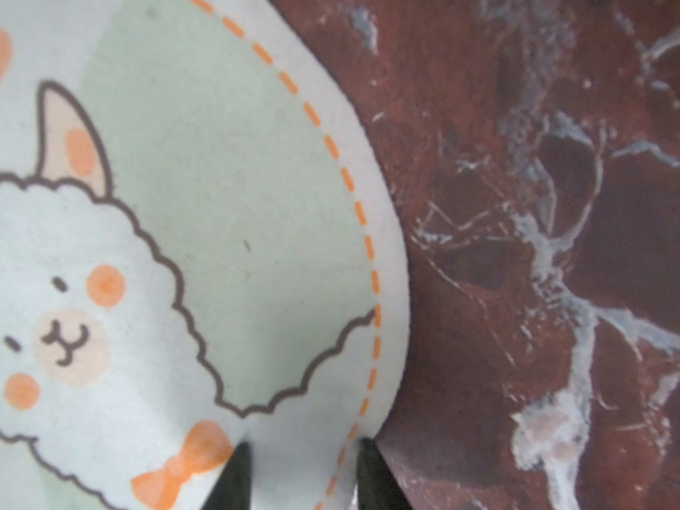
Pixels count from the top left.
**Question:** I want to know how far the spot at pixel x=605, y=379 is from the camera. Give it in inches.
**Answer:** 3.8 inches

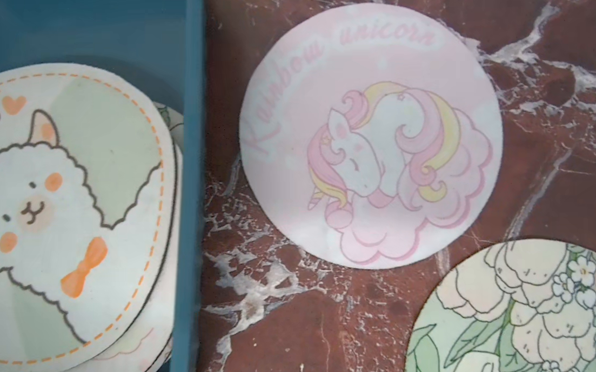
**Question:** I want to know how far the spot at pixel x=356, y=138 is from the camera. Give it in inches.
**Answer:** 10.1 inches

